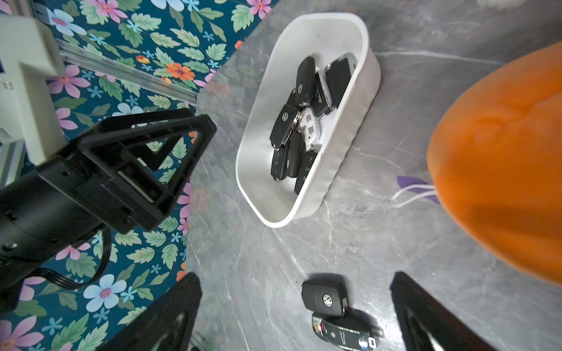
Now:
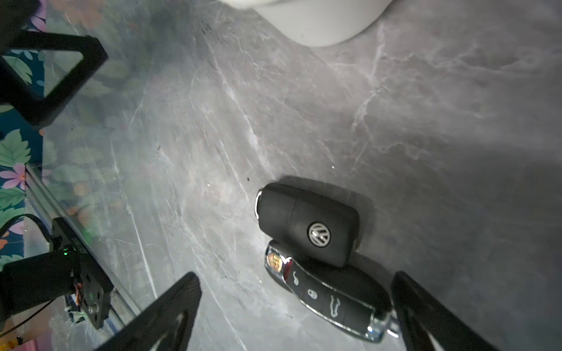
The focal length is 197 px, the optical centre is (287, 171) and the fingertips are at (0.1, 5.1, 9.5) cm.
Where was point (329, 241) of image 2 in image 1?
[332, 302]
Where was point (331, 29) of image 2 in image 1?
[312, 208]
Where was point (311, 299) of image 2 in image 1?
[333, 338]
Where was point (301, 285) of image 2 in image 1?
[328, 332]
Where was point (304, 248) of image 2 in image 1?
[324, 310]
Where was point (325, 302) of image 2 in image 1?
[339, 337]
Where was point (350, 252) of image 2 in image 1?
[342, 305]
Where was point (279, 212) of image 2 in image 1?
[310, 295]
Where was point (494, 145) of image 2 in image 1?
[375, 240]
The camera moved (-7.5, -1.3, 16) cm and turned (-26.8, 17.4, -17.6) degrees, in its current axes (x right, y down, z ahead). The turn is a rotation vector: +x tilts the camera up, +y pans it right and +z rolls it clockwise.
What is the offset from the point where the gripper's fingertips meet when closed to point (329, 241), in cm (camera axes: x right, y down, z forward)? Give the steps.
Same point in image 1: (332, 302)
Lens distortion: small
With the camera's turn undone = (332, 302) rotated by (26.8, -17.4, 17.6) degrees = (247, 193)
Parallax in x = 247 - 329 = -82 px
Pixels from centre = 247 - 287 = -40 px
Depth = (focal length * move right - pixels from centre * move ahead) / parallax = (197 * (-7.5) - (-40) * 16) / (-82) = (-1477.5 - (-640)) / (-82) = -837.5 / (-82) = 10.2 cm
Right of the camera: about 2.1 cm
Down from the camera: about 3.4 cm
From the fingertips = (right, down, depth) - fingertips = (2.1, 3.4, 10.2) - (0.1, 5.1, 9.5) = (2.0, -1.7, 0.7) cm
Is that point where the fingertips would close? maybe
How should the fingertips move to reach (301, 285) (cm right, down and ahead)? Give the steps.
Same point in image 1: (328, 332)
Lens distortion: small, but non-square pixels can throw off triangulation
Depth by eye: about 11.1 cm
Right of the camera: about 0.7 cm
Down from the camera: about 6.0 cm
From the fingertips = (right, down, depth) - fingertips = (0.7, 6.0, 11.1) - (0.1, 5.1, 9.5) = (0.6, 0.9, 1.6) cm
Is that point where the fingertips would close? maybe
